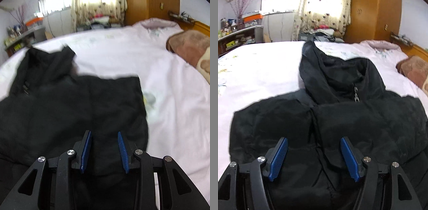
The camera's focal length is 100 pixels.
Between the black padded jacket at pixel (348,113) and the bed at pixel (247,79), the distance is 12.1 in.
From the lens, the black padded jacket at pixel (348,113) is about 5.2 in away.
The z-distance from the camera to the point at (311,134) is 4.8 in.
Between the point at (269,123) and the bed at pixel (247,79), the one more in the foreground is the point at (269,123).
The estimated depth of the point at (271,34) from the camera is 50.6 in.
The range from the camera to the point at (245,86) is 9.2 in.
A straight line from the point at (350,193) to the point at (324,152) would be 2.2 in long.
